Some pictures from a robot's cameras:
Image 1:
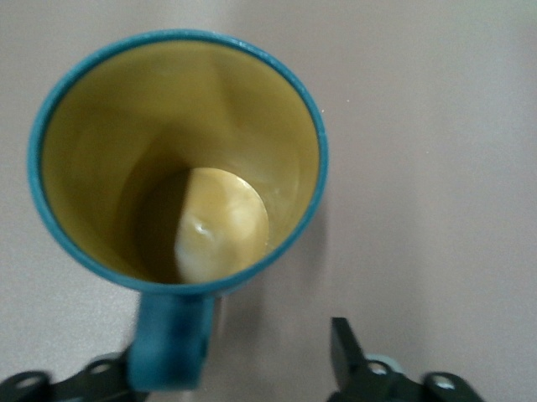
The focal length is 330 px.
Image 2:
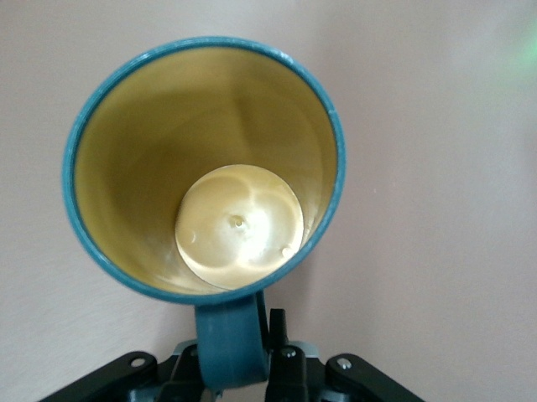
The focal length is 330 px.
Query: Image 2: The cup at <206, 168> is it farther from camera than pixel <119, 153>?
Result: Yep.
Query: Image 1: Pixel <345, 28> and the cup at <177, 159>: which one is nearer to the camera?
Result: The cup at <177, 159>.
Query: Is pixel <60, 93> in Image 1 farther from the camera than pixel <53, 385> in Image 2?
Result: Nope.
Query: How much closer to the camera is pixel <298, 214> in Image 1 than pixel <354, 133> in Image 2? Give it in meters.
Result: 0.182 m.
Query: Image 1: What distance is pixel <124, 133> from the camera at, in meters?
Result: 0.122 m.
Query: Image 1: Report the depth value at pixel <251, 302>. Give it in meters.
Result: 0.167 m.
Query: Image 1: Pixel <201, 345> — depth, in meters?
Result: 0.097 m.
